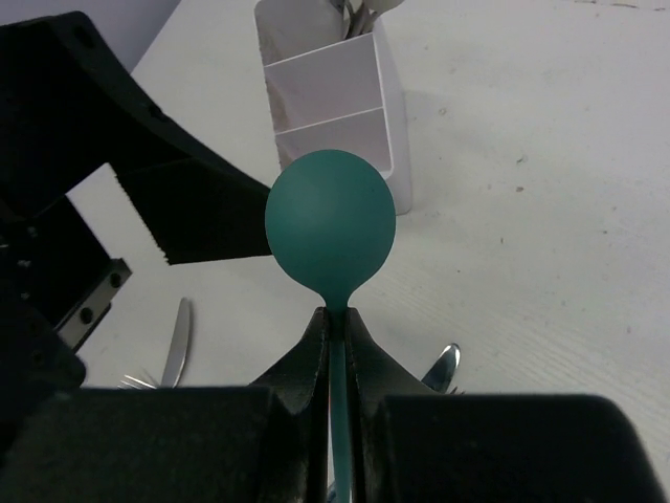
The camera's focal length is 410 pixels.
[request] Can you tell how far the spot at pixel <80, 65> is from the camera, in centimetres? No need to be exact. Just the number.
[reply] 13
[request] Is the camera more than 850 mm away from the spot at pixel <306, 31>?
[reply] No.
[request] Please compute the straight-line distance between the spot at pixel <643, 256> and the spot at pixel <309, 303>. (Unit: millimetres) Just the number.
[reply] 266
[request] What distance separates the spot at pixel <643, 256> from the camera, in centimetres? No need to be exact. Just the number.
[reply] 29
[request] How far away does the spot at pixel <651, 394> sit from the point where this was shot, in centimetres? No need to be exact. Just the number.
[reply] 27
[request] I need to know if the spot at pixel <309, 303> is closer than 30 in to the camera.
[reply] Yes.
